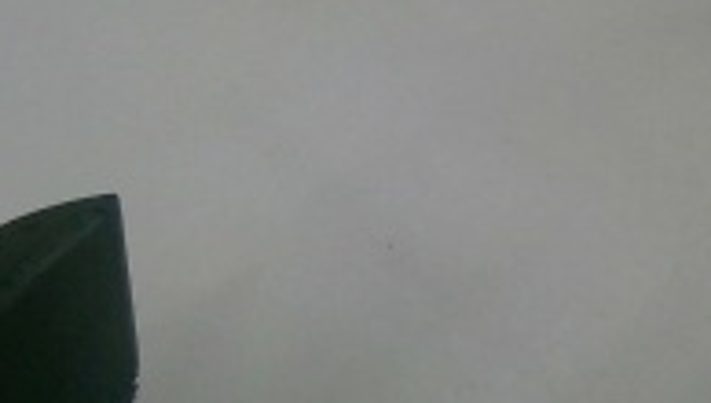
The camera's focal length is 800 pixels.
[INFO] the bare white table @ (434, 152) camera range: 214 mm
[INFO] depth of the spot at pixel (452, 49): 246 mm
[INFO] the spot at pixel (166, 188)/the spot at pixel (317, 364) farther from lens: the spot at pixel (166, 188)
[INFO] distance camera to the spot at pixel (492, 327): 177 mm
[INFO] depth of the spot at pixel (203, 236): 188 mm
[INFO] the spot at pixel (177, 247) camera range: 186 mm
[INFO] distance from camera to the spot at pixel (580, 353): 173 mm
